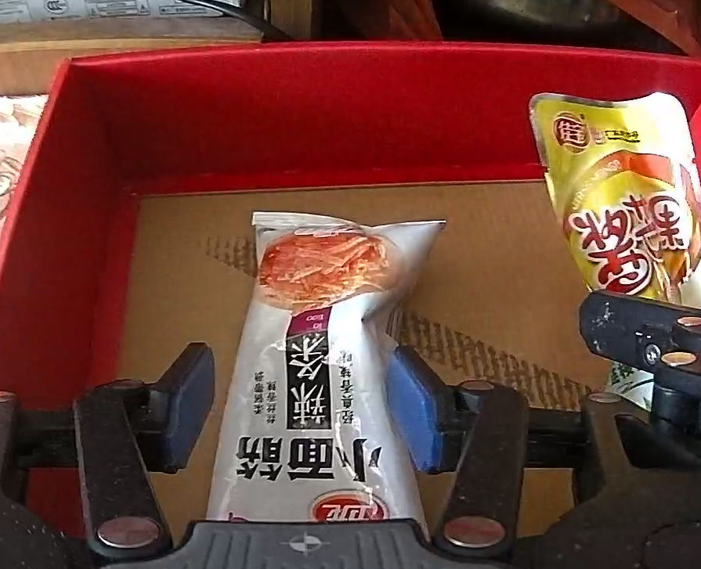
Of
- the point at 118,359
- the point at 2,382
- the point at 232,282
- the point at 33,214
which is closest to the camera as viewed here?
the point at 2,382

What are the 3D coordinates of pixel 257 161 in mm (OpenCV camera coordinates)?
(-38, -50, 236)

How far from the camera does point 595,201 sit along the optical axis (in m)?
0.176

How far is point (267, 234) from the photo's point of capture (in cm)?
21.4

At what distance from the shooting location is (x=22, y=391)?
14.3 centimetres

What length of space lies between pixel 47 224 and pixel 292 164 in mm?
107

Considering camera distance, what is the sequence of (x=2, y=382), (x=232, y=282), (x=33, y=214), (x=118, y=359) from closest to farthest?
(x=2, y=382)
(x=33, y=214)
(x=118, y=359)
(x=232, y=282)

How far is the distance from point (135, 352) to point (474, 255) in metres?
0.137

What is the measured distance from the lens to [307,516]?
6.49 inches

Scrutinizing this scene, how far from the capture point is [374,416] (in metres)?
0.166

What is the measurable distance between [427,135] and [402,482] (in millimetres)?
138

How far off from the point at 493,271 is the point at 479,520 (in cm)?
17.2

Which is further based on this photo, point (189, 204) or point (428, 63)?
point (189, 204)

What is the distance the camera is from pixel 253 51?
193mm

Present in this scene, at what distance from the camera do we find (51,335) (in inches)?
6.45

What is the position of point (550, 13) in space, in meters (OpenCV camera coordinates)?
(0.137, -0.176, 0.345)

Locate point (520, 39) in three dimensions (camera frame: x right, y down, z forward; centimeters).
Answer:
(11.7, -16.1, 35.8)

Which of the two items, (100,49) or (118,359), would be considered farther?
(100,49)

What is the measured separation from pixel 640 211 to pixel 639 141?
2.6 centimetres

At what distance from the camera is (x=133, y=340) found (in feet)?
0.677

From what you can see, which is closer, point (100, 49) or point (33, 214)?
point (33, 214)

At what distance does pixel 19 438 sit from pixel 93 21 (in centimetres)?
21.5

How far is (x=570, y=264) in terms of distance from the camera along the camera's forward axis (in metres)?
0.233
